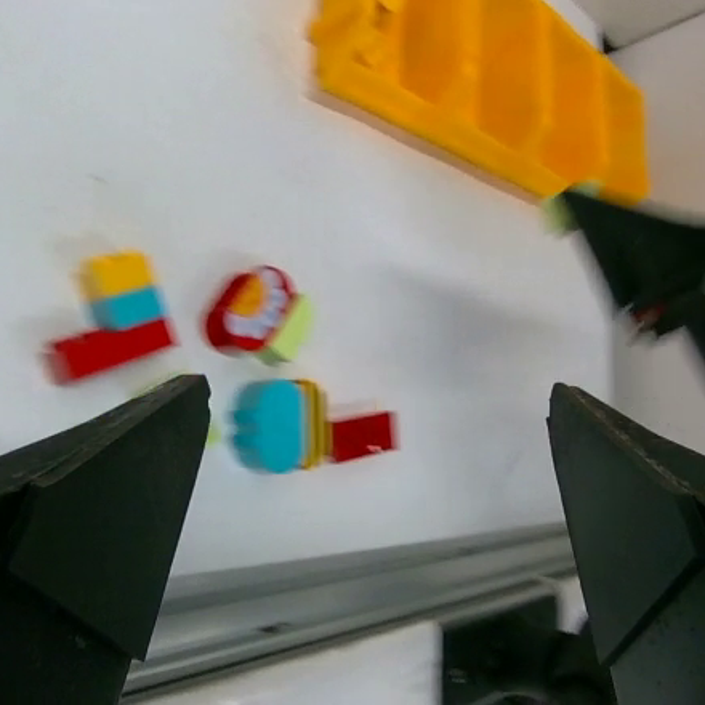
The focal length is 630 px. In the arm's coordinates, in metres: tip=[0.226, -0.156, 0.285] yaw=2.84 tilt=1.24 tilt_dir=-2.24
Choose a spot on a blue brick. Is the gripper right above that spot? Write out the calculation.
Blue brick: at (124, 311)
Spot straight below the gripper: (17, 423)
Gap right in the picture: about 0.038 m
Gap up in the picture: about 0.063 m
Picture right, in the arm's axes = (cos(yaw), sin(yaw)) = (cos(2.84), sin(2.84)) = (-0.955, 0.297)
Picture up, in the arm's axes = (-sin(yaw), cos(yaw)) = (-0.297, -0.955)
Move = gap right * picture right + gap up * picture up = 0.038 * (-0.955, 0.297) + 0.063 * (-0.297, -0.955) = (-0.055, -0.049) m
Goal = tip + move = (0.226, -0.156) + (-0.055, -0.049) = (0.171, -0.205) m
Length of the move = sqrt((-0.055)^2 + (-0.049)^2) = 0.074 m
Lined up (within 0.02 m)? 0.074 >= 0.02, so no
